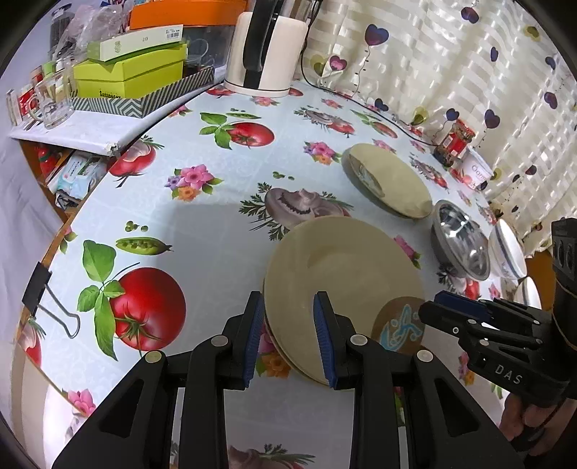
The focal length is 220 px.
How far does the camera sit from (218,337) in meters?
0.077

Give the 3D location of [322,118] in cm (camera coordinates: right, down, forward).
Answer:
(6.7, -23.3, 36.8)

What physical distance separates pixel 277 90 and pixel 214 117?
6.50 inches

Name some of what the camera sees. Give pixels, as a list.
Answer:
- binder clip [39, 288]
- white kettle [263, 54]
- glass mug [50, 105]

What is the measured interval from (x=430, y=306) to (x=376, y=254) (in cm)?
6.2

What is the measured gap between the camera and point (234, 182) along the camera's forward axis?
0.738 feet

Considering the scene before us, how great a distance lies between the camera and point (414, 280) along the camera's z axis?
0.540ft

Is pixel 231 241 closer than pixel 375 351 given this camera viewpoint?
No

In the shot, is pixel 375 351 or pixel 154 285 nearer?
pixel 375 351

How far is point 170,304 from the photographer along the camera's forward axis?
0.147 m

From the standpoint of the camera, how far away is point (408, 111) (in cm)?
49.7

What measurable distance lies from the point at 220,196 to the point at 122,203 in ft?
0.346

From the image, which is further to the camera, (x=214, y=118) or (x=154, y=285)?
(x=214, y=118)

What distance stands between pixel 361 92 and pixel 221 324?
0.643 m

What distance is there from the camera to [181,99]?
323 mm

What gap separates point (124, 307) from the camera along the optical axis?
0.134m

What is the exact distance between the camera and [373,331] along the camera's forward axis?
0.148m

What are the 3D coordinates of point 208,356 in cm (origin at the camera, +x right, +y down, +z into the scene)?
(-2.7, 4.0, 6.7)
